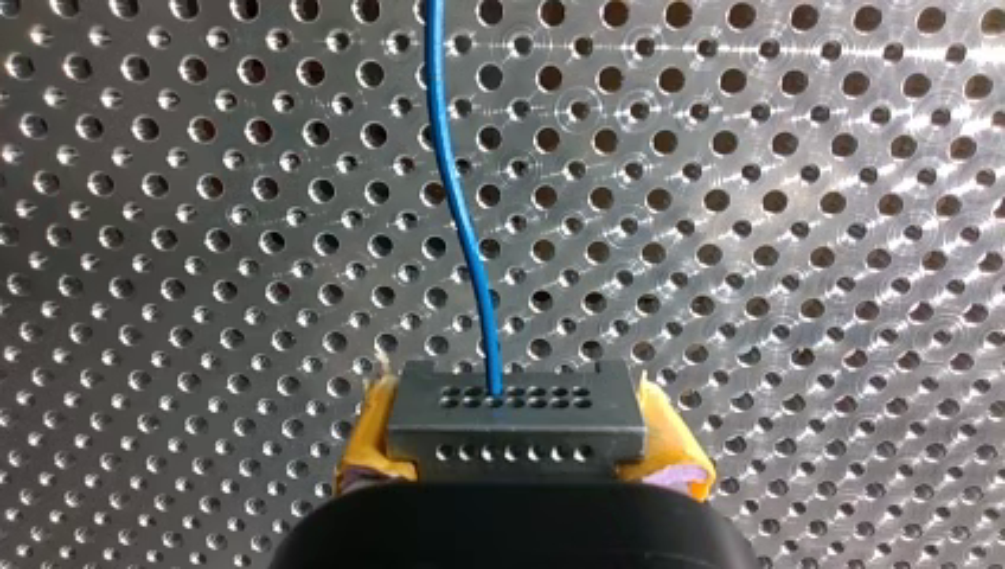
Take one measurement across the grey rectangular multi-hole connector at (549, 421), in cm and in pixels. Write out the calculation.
Physical size ≈ 3.7 cm
Edge pixels: (389, 423), (643, 420)
Apparent size = √((643 - 389)² + (423 - 420)²) = 254 px
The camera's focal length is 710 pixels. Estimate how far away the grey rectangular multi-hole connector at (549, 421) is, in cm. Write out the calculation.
Distance = focal length × physical size / apparent size = 710 × 3.7 / 254 = 10.3 cm
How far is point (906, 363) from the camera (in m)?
0.278
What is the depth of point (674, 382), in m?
0.281
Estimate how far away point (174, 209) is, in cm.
26.1
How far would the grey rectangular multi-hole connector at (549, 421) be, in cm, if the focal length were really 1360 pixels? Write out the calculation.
Distance = focal length × physical size / apparent size = 1360 × 3.7 / 254 = 19.8 cm
